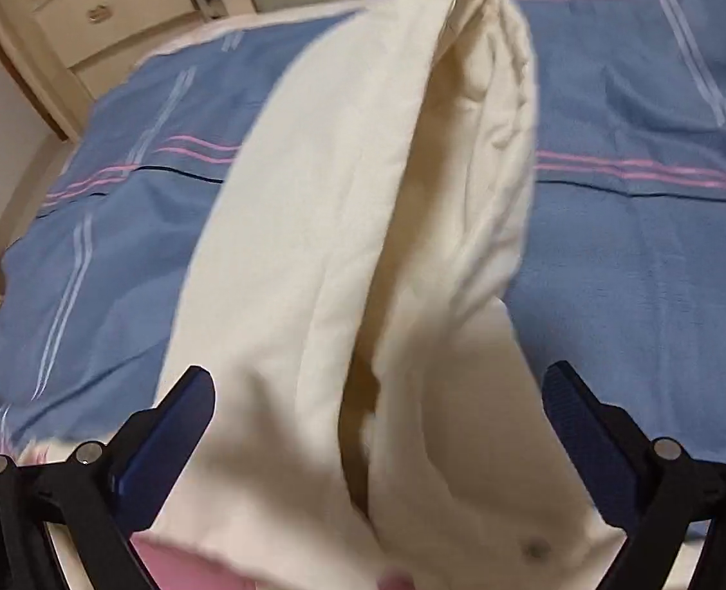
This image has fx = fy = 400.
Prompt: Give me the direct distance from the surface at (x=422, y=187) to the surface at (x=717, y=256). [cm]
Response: Looks like 23.4 centimeters.

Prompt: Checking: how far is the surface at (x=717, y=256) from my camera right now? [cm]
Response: Somewhere near 19.7 centimeters.

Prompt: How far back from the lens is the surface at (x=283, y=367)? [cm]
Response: Maybe 13.7 centimeters.

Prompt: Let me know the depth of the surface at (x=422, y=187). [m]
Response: It's about 0.148 meters away.

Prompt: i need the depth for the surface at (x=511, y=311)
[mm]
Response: 220 millimeters from the camera.

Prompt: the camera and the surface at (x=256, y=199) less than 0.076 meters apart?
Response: No

